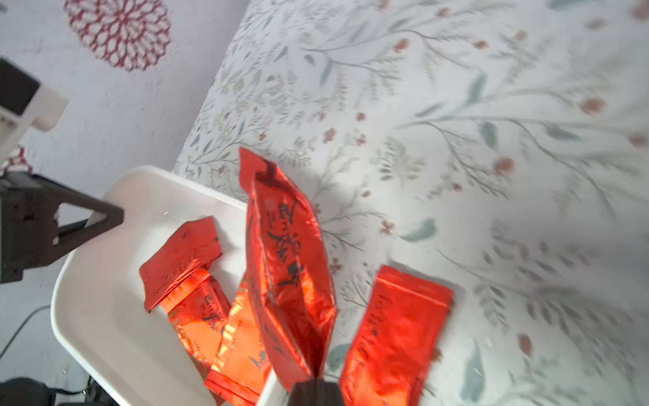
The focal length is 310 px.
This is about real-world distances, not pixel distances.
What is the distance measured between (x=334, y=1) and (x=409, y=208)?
32.2 cm

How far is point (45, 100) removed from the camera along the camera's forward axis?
0.803ft

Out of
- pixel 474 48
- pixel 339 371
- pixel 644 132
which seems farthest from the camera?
pixel 474 48

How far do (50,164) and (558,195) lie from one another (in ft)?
2.429

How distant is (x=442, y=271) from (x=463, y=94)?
0.131 meters

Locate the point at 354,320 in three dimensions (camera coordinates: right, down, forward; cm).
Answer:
(2.3, 8.5, 23.7)

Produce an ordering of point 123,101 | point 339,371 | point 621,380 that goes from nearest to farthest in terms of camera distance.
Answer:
point 621,380
point 339,371
point 123,101

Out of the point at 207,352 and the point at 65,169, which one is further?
the point at 65,169

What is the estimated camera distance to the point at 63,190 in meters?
0.258

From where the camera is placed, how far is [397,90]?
11.74 inches

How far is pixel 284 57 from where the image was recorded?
47.0 cm

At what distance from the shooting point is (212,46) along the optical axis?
71.7 cm

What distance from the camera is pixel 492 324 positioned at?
180mm

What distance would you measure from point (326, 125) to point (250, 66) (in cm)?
26.9

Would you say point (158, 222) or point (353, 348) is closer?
point (353, 348)

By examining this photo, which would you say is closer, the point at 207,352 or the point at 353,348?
the point at 353,348

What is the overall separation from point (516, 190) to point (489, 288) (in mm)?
59

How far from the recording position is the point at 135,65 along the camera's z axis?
627mm

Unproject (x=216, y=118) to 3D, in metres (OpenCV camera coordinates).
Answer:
(-0.190, -0.136, 0.553)

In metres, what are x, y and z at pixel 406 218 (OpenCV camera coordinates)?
(0.062, 0.012, 0.242)

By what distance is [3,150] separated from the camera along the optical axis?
0.235m

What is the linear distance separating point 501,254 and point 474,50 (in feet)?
0.520

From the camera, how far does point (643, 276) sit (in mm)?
150
